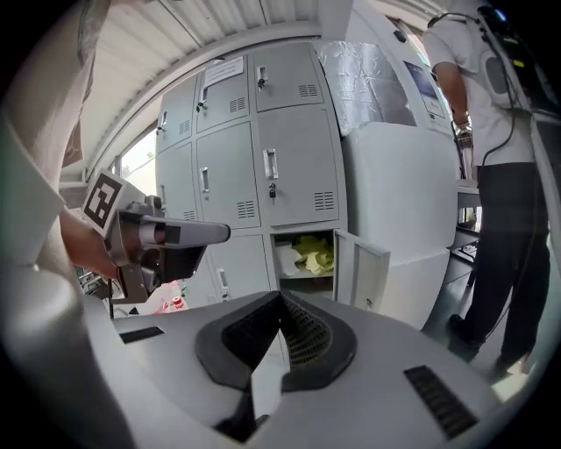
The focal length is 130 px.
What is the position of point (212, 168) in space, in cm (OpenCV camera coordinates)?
(-28.5, -23.4, 49.3)

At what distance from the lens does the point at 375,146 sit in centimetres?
34.8

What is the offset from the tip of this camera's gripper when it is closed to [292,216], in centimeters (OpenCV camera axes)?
(4.7, -8.4, 36.4)

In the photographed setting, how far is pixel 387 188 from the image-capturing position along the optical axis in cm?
36.7

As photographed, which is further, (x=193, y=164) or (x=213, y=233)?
(x=193, y=164)

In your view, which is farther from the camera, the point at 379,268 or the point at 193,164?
the point at 193,164

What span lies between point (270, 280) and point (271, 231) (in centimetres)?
21.6

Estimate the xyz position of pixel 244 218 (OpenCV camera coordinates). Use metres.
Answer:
(-0.145, -0.024, 0.509)

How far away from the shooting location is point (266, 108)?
1.378 feet

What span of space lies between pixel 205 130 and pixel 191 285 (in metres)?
0.787

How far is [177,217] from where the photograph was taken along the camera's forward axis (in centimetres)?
55.7

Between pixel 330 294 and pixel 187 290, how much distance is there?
2.731 feet

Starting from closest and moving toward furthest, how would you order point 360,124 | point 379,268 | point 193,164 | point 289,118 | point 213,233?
point 213,233
point 379,268
point 360,124
point 289,118
point 193,164

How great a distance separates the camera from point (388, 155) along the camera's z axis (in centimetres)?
34.5

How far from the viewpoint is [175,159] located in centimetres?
50.9

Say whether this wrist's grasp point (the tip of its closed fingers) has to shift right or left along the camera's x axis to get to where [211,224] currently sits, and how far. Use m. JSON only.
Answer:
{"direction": "left", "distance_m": 0.075}

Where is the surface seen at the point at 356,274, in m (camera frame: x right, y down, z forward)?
(0.220, 0.147, 0.346)

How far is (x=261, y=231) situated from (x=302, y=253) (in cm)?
25.1

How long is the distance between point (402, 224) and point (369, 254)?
0.818 ft

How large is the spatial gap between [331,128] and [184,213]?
2.366 feet

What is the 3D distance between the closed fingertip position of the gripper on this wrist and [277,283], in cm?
48.9

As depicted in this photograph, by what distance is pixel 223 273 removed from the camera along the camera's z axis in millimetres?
567

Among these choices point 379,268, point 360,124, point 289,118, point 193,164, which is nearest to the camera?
point 379,268

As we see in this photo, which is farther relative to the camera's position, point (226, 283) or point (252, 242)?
point (226, 283)

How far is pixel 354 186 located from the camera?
1.562ft

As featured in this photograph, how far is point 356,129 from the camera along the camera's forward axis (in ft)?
1.211

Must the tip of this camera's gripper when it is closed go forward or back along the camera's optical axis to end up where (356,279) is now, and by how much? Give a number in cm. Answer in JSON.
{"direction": "forward", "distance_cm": 24.0}
